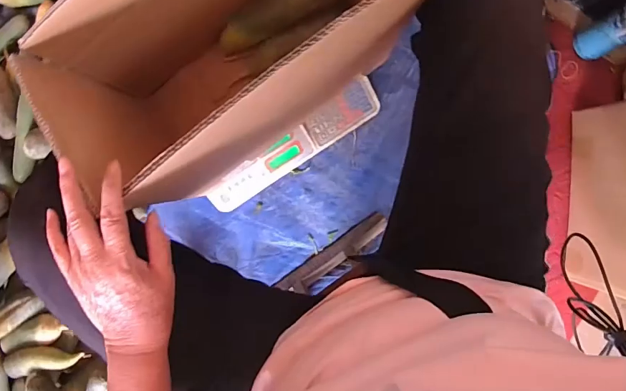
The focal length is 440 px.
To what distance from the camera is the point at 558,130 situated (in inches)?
30.42

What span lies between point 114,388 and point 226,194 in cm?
43.9

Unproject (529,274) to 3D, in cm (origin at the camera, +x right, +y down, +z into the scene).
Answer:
(22.4, 8.8, 42.0)

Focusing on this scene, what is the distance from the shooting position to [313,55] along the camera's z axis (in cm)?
33.0

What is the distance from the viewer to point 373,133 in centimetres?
76.6

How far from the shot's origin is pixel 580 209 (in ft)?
2.403

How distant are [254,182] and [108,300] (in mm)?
434

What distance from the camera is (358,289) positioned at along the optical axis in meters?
0.399

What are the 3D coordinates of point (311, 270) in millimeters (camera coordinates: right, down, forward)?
(-4, 130, 758)

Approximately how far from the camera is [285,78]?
329mm

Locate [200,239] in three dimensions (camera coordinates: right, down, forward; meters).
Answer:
(-0.196, 0.078, 0.748)

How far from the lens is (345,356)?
314 mm

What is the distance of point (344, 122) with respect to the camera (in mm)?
724

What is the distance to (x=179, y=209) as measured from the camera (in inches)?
29.80

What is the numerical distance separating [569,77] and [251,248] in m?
0.702
